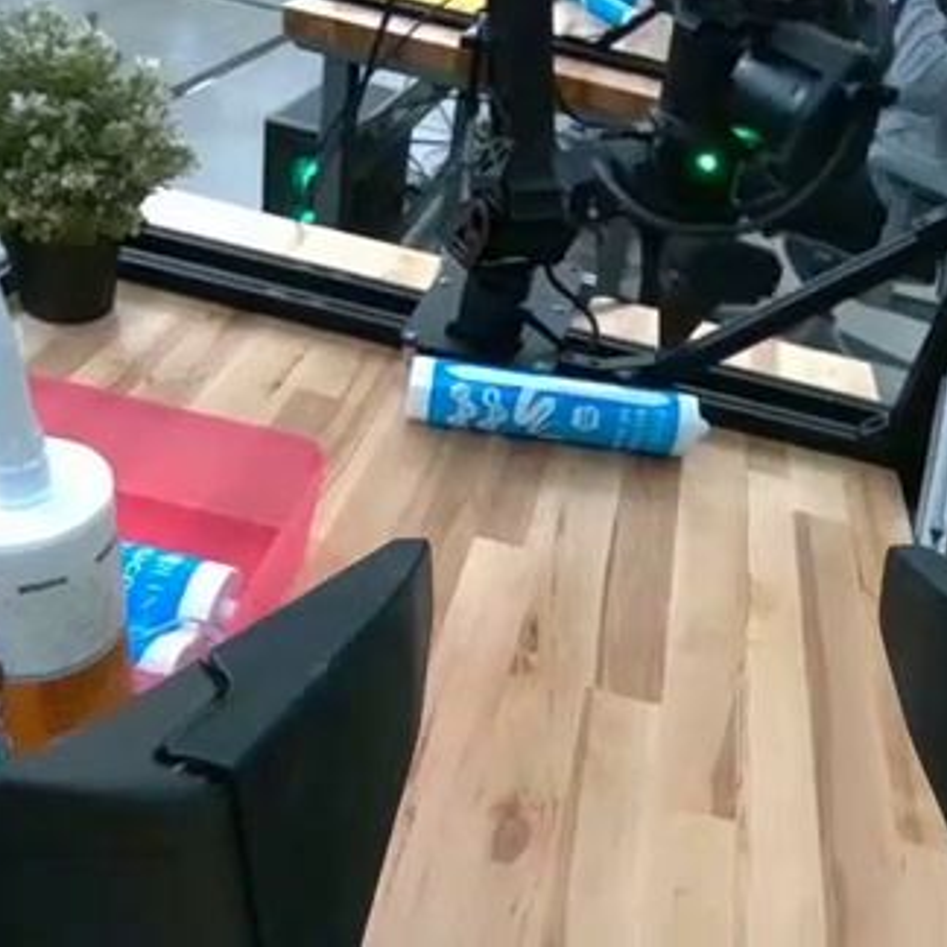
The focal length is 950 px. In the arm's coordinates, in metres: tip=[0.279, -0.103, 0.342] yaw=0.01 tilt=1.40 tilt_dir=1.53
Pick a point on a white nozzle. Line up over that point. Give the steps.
White nozzle: pixel (10, 419)
Going straight down, the gripper lands: below the image
Error right in the image ≈ -0.148 m
Error up in the image ≈ 0.133 m
Image right, in the arm's axes = (cos(yaw), sin(yaw)) = (cos(0.01), sin(0.01)) = (1.000, 0.010)
Image up, in the arm's axes = (-sin(yaw), cos(yaw)) = (-0.010, 1.000)
Move = error right × image right + error up × image up = -0.148 × (1.000, 0.010) + 0.133 × (-0.010, 1.000) = (-0.149, 0.132) m
Target = tip + move = (0.279, -0.103) + (-0.149, 0.132) = (0.130, 0.029) m
Distance to move = √((-0.149)² + 0.132²) = 0.199 m
Lined up before the move (within 0.02 m)? 0.199 ≥ 0.02, so no
